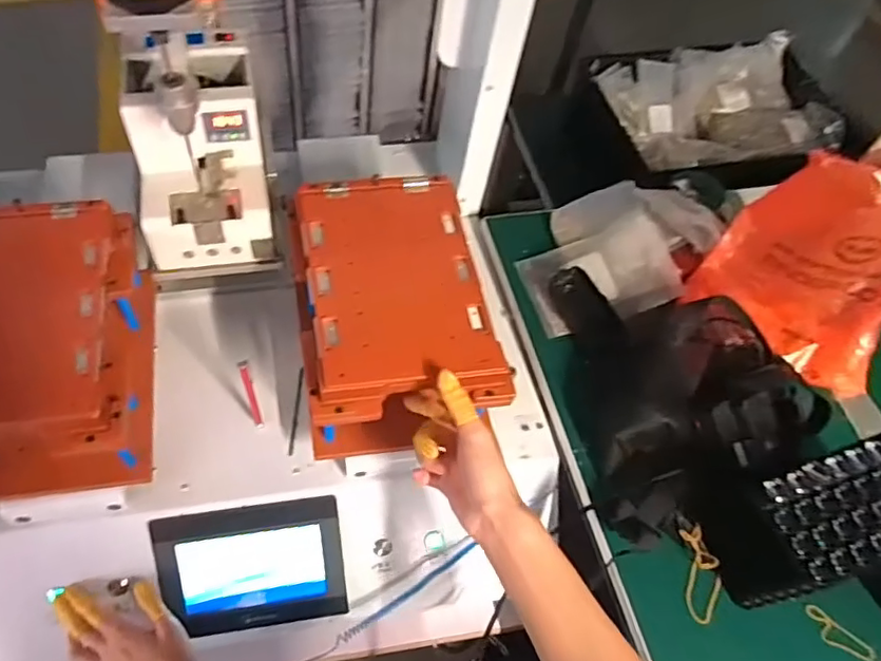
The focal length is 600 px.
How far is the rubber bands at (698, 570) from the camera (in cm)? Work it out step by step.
Endpoints: (697, 526), (704, 627)
Physical size ≈ 10.3 cm
Size in pixels = √((704 - 697)² + (627 - 526)²) = 101 px
Distance = focal length · physical size / size in pixels = 600 · 10.3 / 101 = 61.2 cm
